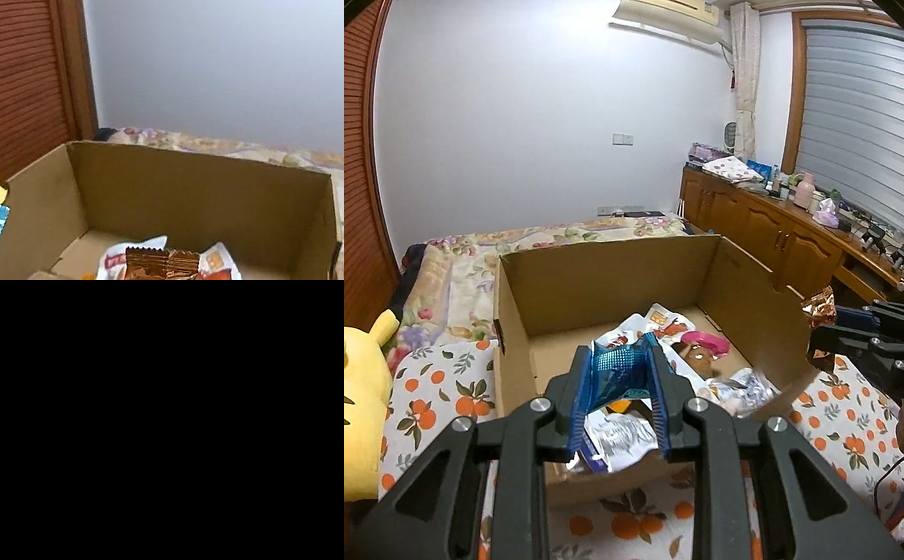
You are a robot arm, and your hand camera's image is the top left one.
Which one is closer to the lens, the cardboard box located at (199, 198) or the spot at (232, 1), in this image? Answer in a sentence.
Of the cardboard box located at (199, 198) and the spot at (232, 1), the camera is closer to the cardboard box located at (199, 198).
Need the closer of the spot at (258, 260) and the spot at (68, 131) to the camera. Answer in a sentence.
Between the spot at (258, 260) and the spot at (68, 131), the one that comes first in depth is the spot at (258, 260).
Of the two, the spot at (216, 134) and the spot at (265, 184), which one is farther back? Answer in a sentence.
In this photo, of the spot at (216, 134) and the spot at (265, 184), the more distant one is the spot at (216, 134).
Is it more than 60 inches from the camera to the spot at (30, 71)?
No.
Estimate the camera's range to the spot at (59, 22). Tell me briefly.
The scene depth at the spot at (59, 22) is 47.3 inches.
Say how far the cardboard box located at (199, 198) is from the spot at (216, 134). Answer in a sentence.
The distance separating the cardboard box located at (199, 198) and the spot at (216, 134) is roughly 74.8 inches.
